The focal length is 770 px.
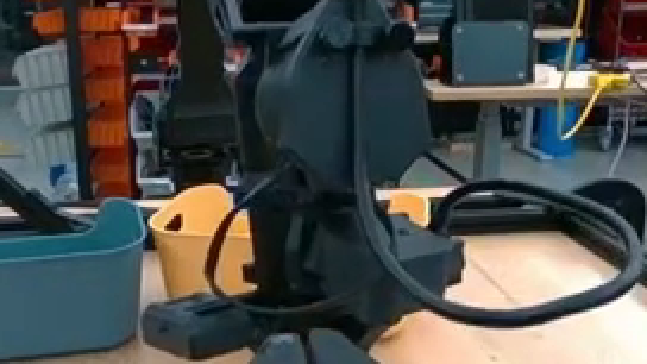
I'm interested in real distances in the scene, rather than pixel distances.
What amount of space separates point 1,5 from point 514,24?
3.682m

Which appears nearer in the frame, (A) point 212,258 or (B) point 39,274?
(A) point 212,258

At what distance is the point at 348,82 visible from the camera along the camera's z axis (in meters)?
0.316

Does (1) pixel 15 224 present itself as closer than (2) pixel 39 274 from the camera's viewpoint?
No

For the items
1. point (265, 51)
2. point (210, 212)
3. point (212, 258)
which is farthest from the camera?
point (210, 212)

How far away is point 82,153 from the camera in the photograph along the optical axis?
9.068ft

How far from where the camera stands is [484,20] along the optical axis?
2.508 meters

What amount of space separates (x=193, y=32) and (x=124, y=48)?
6.696 feet

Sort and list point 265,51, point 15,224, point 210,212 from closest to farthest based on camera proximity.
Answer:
point 265,51 → point 210,212 → point 15,224

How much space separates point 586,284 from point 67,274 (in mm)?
424

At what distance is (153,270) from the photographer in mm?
668

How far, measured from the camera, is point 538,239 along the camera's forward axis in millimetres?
791

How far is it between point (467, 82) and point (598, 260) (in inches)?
70.42

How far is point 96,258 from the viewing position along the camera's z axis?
0.498 metres

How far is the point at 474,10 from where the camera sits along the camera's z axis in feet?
8.218

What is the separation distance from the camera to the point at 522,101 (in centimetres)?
242.7

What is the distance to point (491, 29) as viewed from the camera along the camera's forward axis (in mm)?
2477

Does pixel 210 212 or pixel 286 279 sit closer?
pixel 286 279

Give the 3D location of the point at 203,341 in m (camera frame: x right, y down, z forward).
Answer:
(-0.055, 0.073, 0.344)

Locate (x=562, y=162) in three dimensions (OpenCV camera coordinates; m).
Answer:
(1.097, -0.081, 3.786)

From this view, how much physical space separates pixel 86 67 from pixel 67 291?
2359 millimetres

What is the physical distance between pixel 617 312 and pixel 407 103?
37.1 cm

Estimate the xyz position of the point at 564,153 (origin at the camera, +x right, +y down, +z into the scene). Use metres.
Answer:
(1.104, -0.125, 3.777)
